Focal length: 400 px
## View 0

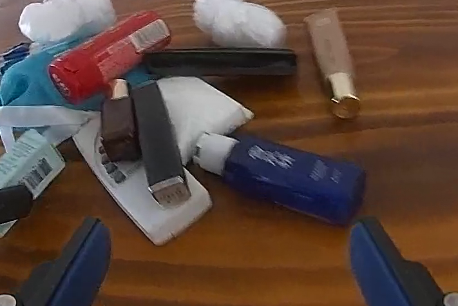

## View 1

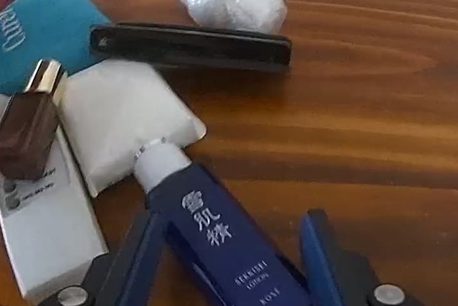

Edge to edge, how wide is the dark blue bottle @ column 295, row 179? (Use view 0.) roughly 2.7 centimetres
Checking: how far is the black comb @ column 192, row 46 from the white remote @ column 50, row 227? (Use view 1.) Around 10.3 centimetres, point to point.
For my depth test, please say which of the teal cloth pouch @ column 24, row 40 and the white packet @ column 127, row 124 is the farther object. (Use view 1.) The teal cloth pouch lies farther out.
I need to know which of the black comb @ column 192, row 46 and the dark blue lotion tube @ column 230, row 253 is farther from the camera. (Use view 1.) The black comb.
